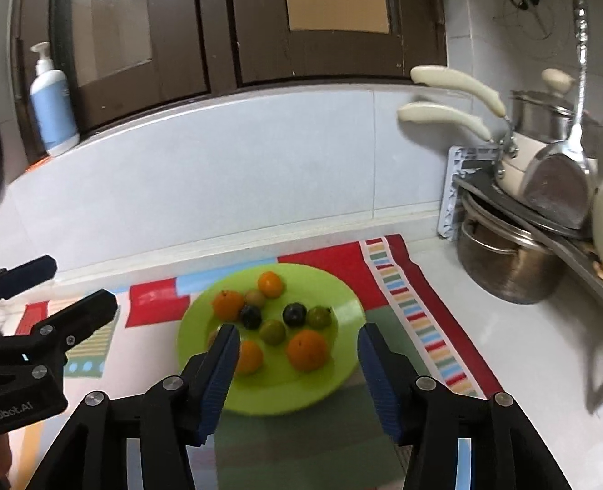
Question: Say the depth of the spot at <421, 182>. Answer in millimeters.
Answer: Around 412 millimeters

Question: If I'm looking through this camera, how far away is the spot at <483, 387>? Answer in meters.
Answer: Around 0.219 meters

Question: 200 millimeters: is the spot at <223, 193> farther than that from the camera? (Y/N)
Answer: Y

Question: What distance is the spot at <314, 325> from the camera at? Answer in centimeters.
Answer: Around 30.2 centimeters

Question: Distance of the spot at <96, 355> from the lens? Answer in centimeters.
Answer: Around 28.5 centimeters

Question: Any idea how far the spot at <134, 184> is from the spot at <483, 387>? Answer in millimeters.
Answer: Around 485 millimeters

